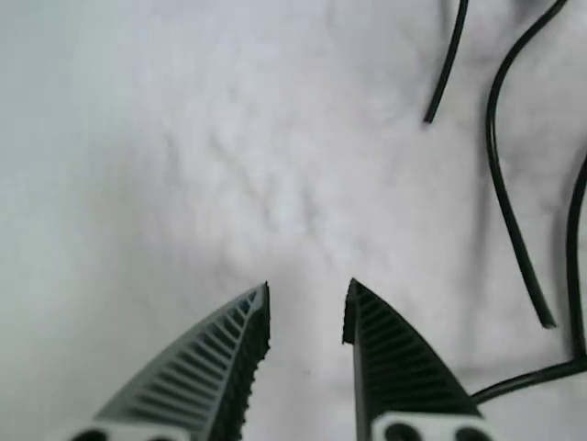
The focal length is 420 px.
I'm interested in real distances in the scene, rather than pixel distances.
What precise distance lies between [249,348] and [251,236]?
2.11 inches

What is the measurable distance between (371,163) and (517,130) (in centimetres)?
4.8

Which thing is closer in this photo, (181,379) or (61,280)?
(181,379)

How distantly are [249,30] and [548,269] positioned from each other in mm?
133

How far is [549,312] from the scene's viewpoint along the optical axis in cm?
12.8

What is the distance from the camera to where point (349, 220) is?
14.7cm

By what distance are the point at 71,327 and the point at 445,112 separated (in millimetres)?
162

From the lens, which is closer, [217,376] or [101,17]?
[217,376]

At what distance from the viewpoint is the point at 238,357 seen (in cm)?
9.8

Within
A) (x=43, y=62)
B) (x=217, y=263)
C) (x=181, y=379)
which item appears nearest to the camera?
(x=181, y=379)

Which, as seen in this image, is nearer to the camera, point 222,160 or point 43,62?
point 222,160

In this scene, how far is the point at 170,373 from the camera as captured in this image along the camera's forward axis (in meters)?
0.091

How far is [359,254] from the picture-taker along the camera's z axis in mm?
145

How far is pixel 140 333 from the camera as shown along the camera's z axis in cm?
16.0

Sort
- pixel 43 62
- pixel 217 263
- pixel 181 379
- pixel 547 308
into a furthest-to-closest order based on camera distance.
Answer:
pixel 43 62 > pixel 217 263 > pixel 547 308 > pixel 181 379

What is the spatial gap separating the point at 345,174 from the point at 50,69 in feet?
0.439

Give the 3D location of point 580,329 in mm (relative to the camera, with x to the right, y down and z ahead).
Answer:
(90, 35, 127)

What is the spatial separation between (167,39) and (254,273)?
99 mm

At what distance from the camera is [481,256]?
13.7cm

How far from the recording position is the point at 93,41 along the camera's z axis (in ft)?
0.575

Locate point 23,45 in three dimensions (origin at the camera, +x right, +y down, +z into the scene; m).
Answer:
(-0.114, -0.074, 0.183)

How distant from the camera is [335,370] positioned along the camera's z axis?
0.471 feet

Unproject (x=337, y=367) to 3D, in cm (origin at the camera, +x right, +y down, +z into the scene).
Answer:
(1.8, 5.2, 14.3)
